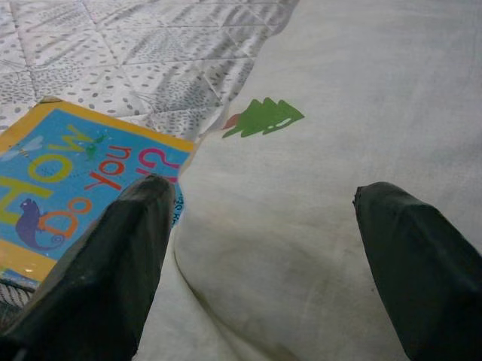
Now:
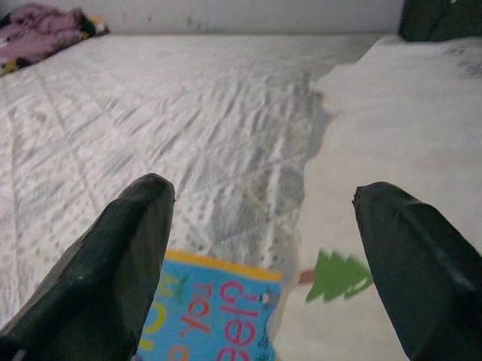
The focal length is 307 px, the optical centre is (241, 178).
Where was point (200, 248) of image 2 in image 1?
[137, 112]
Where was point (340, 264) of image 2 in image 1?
[268, 108]
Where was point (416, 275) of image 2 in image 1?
on the gripper
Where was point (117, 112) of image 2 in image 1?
out of view
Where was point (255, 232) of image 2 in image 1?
[201, 112]
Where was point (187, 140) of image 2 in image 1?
[150, 13]
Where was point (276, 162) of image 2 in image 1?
[242, 57]
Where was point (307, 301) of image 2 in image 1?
[224, 136]
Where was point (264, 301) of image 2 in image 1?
hidden
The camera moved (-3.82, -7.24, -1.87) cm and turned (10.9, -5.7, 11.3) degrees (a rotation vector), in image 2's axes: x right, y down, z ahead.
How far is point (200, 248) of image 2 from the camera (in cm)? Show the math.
In image 1: (137, 112)
Lens distortion: small
Corrected for the turn = (137, 112) rotated by (-10.9, 5.7, -11.3) degrees = (167, 190)
Parallax in y = 190 - 248 = -58 px
Pixels from centre = 190 - 178 = 12 px
Depth = (focal length * move down - pixels from centre * move ahead) / parallax = (307 * (-7.24) - 12 * (-1.87)) / (-58) = (-2222.68 - (-22.44)) / (-58) = -2200.24 / (-58) = 37.9 cm
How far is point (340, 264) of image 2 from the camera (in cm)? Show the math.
In image 1: (268, 108)
Lens distortion: small
Corrected for the turn = (268, 108) rotated by (-10.9, 5.7, -11.3) degrees = (289, 160)
Parallax in y = 160 - 264 = -104 px
Pixels from centre = 160 - 178 = -18 px
Depth = (focal length * move down - pixels from centre * move ahead) / parallax = (307 * (-7.24) - (-18) * (-1.87)) / (-104) = (-2222.68 - 33.66) / (-104) = -2256.34 / (-104) = 21.7 cm
